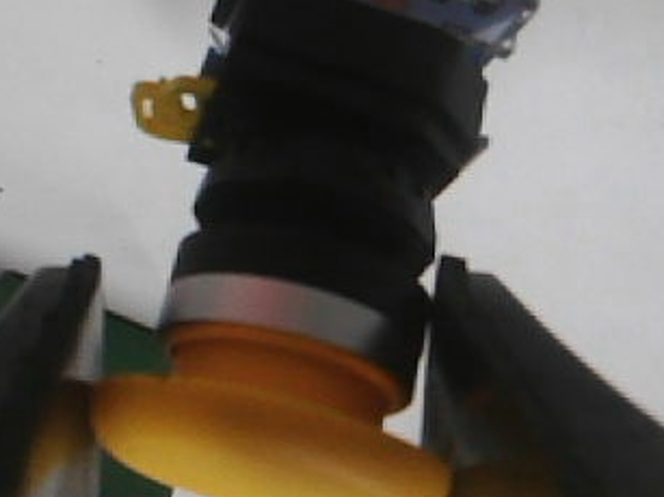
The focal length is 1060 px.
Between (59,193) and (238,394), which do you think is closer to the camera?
(238,394)

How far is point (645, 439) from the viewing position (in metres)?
0.082

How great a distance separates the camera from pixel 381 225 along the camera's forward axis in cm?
11.1

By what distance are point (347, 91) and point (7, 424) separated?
50 mm

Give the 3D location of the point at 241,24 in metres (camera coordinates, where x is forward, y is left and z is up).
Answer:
(0.113, 0.010, 0.024)

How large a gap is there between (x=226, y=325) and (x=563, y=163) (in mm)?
85

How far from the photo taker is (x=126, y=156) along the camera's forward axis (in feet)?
0.604

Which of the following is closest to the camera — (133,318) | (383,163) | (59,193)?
(383,163)

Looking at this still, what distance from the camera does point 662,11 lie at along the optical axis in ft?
0.477

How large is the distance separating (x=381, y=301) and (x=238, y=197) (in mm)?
18

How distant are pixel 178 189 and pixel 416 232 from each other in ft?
0.282

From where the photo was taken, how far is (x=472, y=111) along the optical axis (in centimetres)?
11.9

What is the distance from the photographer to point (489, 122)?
166 millimetres

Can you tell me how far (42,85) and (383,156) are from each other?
81 millimetres

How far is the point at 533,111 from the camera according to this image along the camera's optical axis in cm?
16.4

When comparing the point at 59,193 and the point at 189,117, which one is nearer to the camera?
the point at 189,117

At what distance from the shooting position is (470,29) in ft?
0.388

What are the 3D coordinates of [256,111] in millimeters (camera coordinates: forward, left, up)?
(114, 8, 15)

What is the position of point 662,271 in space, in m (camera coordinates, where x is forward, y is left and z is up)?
(0.190, -0.057, -0.003)

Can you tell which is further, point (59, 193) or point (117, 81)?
point (59, 193)

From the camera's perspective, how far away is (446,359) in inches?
4.18

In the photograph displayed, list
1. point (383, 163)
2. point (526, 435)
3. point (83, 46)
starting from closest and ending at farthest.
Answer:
point (526, 435) < point (383, 163) < point (83, 46)

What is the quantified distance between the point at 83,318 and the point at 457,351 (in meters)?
0.035
